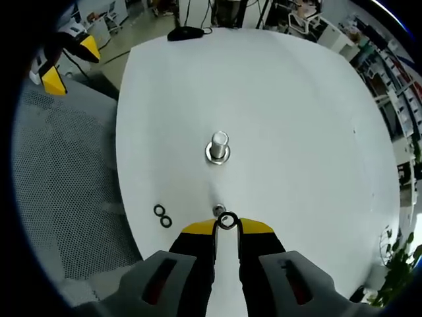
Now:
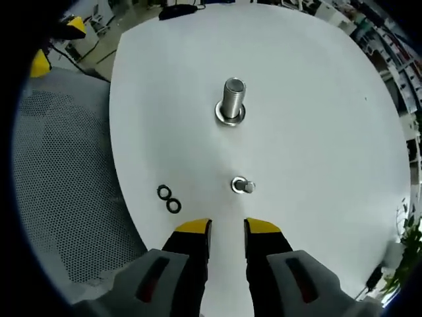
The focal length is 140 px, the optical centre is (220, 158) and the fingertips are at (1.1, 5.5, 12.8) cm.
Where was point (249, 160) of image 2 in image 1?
[231, 193]
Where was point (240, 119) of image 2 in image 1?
[226, 158]
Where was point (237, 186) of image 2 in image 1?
[217, 212]
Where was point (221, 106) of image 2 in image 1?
[210, 148]
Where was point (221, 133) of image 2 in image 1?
[209, 168]
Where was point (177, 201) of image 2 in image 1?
[169, 219]
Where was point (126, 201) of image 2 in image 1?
[125, 211]
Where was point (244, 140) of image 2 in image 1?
[228, 176]
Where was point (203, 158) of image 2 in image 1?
[193, 187]
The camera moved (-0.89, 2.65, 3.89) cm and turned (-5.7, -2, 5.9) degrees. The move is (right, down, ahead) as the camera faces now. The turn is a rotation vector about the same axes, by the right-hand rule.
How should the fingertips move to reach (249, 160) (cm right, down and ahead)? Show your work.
Match in image 1: (231, 193)
Lens distortion: too large to triangulate
Depth by eye ≈ 17.3 cm
Right of the camera = (x - centre x) × depth / focal length = (249 - 220) × 17.3 / 140 = 3.6 cm
Down from the camera = (y - centre y) × depth / focal length = (160 - 158) × 17.3 / 140 = 0.2 cm
Offset = (right, down, depth) - fingertips = (3.6, 0.2, 17.3) - (1.1, 5.5, 12.8) = (2.5, -5.3, 4.5) cm
Between the fingers? no
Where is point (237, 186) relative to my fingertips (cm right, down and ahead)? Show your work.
Match in image 1: (217, 212)
Lens distortion: too large to triangulate
Depth by eye ≈ 15.9 cm
Right of the camera = (x - centre x) × depth / focal length = (237 - 220) × 15.9 / 140 = 1.9 cm
Down from the camera = (y - centre y) × depth / focal length = (186 - 158) × 15.9 / 140 = 3.2 cm
Offset = (right, down, depth) - fingertips = (1.9, 3.2, 15.9) - (1.1, 5.5, 12.8) = (0.8, -2.3, 3.1) cm
Between the fingers? no
